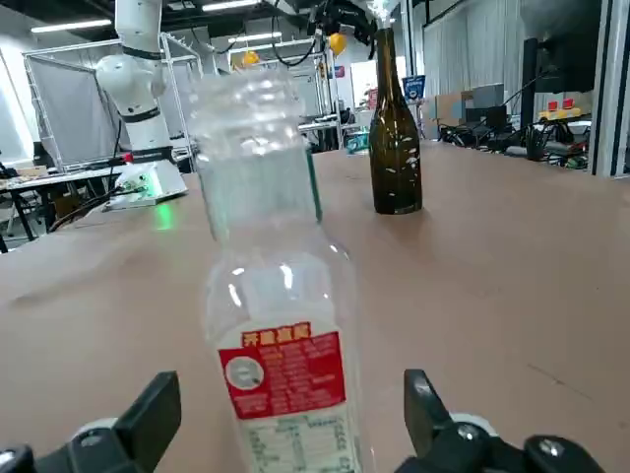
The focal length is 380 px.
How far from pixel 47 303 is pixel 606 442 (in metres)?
0.58

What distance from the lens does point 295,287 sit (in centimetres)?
12.6

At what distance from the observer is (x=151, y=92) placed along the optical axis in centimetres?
105.1

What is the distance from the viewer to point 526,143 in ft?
3.41

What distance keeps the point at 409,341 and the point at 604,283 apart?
0.662 ft

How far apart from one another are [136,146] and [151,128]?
0.07 meters

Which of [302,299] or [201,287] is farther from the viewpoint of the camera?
[201,287]

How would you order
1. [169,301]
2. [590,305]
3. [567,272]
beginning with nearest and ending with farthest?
[590,305] → [567,272] → [169,301]

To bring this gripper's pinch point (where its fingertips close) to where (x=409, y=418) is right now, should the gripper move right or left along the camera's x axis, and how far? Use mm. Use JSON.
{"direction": "right", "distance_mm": 40}

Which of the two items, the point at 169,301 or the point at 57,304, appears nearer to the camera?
the point at 169,301

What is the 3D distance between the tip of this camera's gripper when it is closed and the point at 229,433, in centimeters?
12.2

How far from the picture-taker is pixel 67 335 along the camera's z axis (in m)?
0.40

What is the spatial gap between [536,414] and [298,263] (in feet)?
0.63

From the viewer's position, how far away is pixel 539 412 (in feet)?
0.74

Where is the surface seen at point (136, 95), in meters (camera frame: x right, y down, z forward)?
(-0.487, -0.388, 1.025)

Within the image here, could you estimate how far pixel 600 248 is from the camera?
0.42 meters

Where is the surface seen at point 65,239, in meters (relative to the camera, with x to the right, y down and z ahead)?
(-0.552, 0.004, 0.832)

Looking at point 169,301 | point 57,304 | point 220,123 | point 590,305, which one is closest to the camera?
point 220,123

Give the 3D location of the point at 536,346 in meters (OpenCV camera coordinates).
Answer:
(0.164, 0.080, 0.281)

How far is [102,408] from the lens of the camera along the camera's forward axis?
0.929ft

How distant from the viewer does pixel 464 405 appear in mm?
237

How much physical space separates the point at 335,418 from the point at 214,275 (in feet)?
0.22

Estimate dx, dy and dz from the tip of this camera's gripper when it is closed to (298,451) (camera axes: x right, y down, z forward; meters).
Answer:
(0.002, 0.024, -0.016)

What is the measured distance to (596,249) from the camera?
418 mm

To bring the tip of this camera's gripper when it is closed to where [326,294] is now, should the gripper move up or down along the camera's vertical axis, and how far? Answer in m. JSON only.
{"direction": "up", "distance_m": 0.035}

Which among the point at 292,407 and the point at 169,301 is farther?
the point at 169,301

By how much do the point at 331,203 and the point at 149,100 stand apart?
63.9 cm
